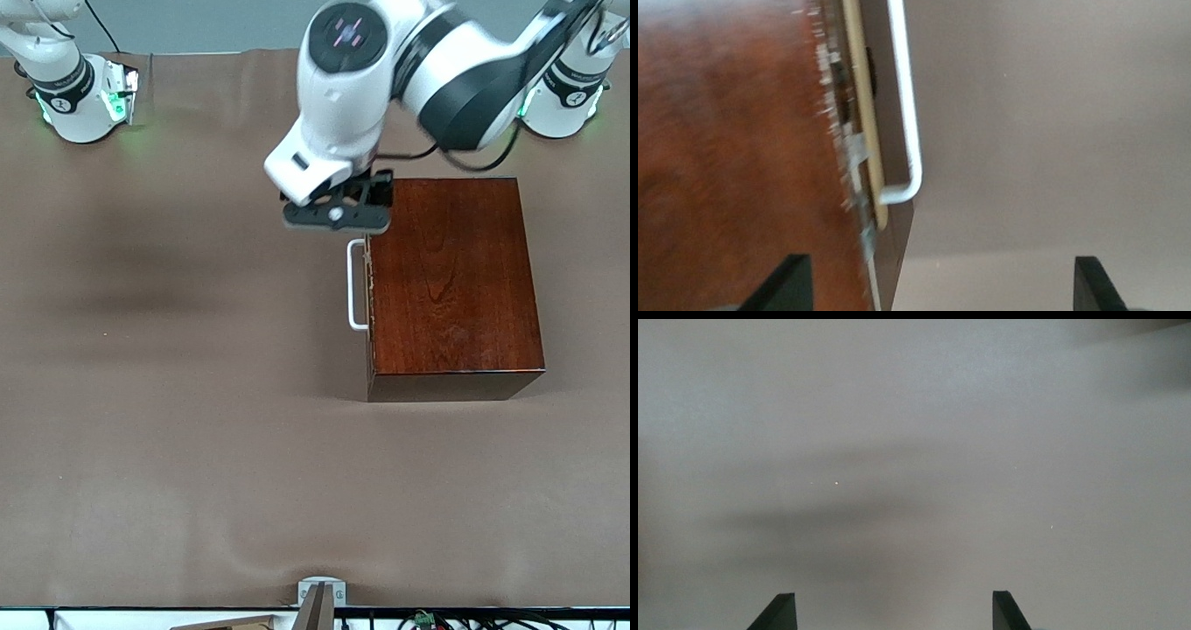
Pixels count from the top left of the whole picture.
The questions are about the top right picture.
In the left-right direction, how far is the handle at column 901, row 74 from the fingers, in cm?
3.5cm left
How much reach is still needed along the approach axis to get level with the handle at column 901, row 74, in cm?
13.3cm
